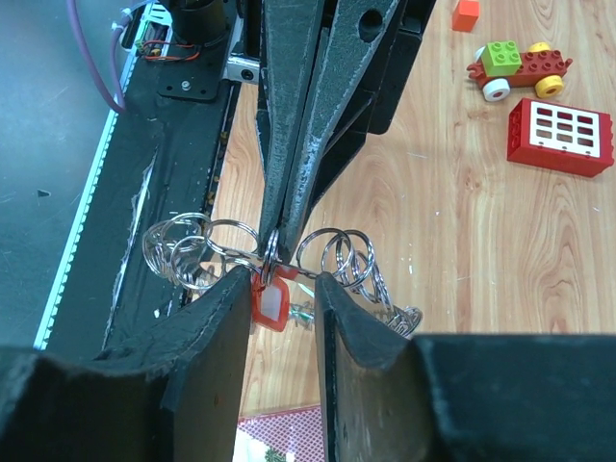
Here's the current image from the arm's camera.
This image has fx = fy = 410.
Operator: Measure the surface at (320, 150) to the surface at (168, 165), straight line. Answer in centimetres. A rough figure will do. Digits only.
Robot: 35
Operator: How far away from the viewer does the surface at (570, 207) sit? Answer in centimetres. A rough figure will do. Digits only.
Robot: 45
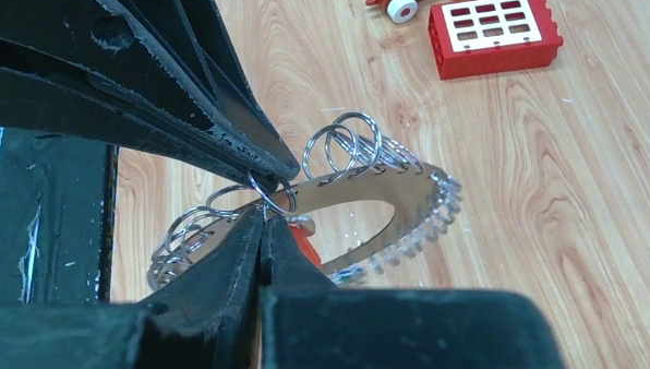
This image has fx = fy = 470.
Operator: Measure the surface at (140, 85) to the surface at (502, 46), straight line. Answer in centimetres. A rough figure will do. Digits only.
Robot: 37
Operator: How far away from the viewer does the surface at (48, 204) sit? Answer in centimetres. A rough figure will do. Digits only.
Robot: 42
